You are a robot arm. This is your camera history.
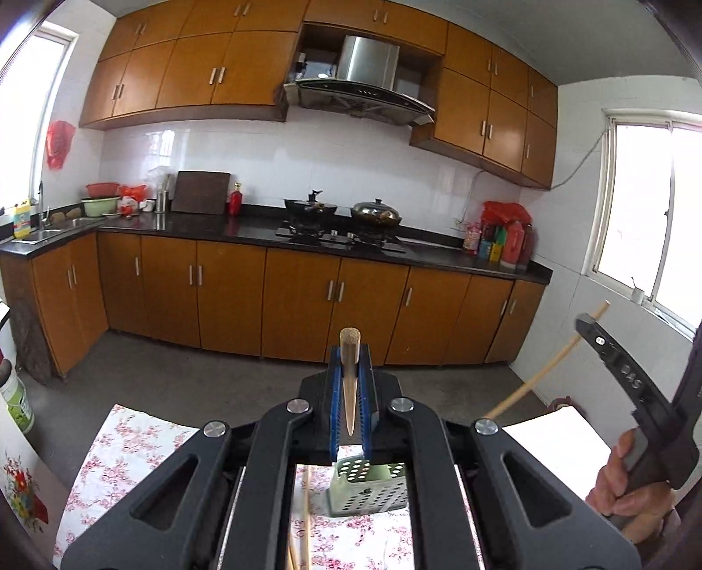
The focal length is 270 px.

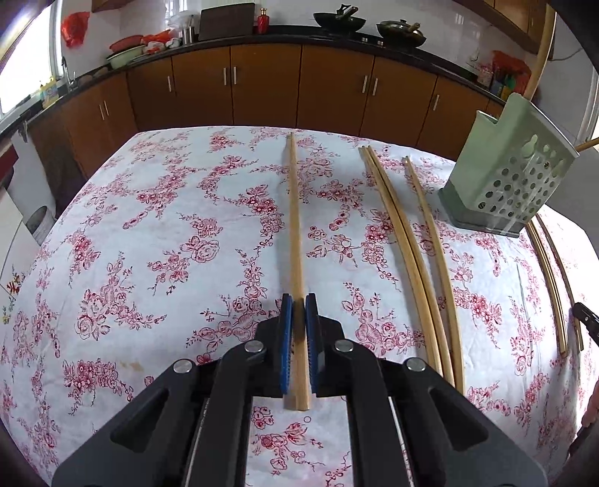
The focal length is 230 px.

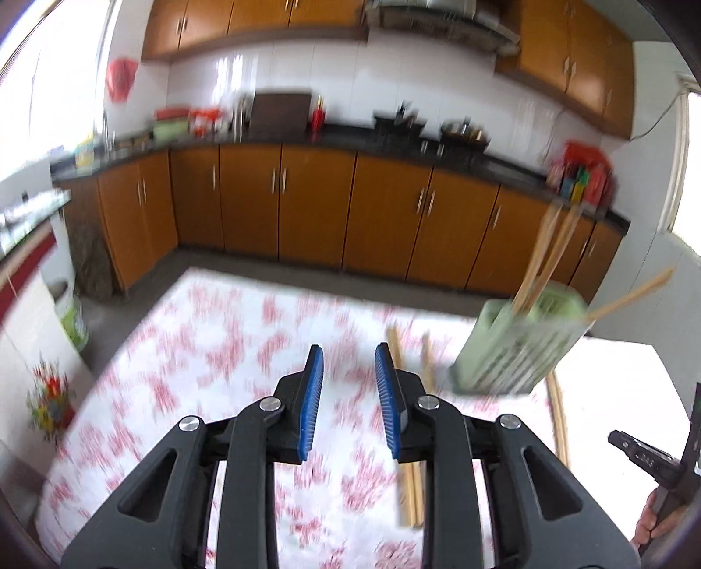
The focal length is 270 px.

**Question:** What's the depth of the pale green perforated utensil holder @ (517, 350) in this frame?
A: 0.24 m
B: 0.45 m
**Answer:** A

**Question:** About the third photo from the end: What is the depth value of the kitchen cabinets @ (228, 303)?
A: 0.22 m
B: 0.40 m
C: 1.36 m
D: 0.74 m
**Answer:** C

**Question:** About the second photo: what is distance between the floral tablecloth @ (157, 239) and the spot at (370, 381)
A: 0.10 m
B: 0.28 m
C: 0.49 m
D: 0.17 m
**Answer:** D

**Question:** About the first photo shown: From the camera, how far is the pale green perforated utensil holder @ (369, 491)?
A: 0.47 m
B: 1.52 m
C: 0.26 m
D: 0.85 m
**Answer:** C

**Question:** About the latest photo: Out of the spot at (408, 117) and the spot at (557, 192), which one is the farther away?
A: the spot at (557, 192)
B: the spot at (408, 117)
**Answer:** A

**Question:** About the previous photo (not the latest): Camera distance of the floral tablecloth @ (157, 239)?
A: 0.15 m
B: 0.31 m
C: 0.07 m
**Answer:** A

